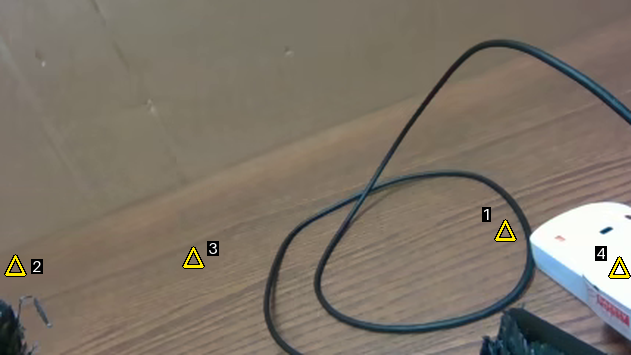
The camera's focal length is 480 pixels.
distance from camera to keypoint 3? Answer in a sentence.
Judging by eye, keypoint 3 is 19.1 in from the camera.
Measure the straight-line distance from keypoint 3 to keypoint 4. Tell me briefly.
Straight-line distance, keypoint 3 to keypoint 4: 14.3 in.
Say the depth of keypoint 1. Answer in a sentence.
In camera coordinates, keypoint 1 has a depth of 14.6 in.
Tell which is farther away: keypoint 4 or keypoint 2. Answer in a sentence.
Of keypoint 4 and keypoint 2, the more remote from the camera is keypoint 2.
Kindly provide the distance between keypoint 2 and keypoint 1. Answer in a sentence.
Measured in 3D, the distance from keypoint 2 to keypoint 1 is 24.0 in.
